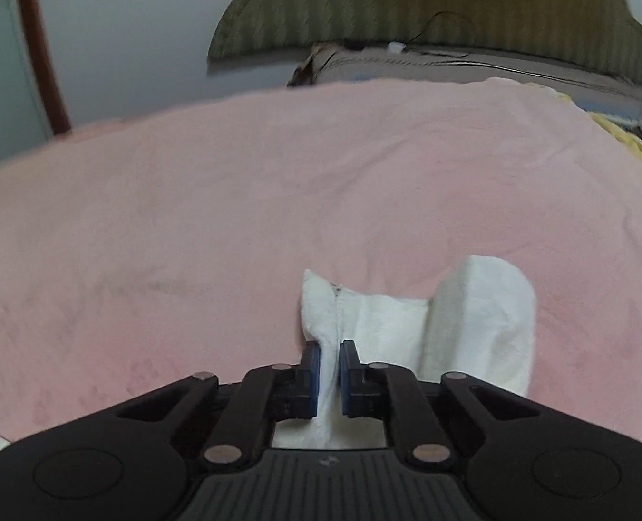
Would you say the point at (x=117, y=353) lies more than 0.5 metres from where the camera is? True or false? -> False
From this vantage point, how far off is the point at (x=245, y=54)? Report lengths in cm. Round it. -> 110
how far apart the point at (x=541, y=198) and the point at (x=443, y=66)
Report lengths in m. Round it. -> 0.80
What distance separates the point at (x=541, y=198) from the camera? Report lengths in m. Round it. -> 0.29
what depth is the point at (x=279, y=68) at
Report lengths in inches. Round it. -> 44
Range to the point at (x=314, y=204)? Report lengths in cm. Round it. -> 31
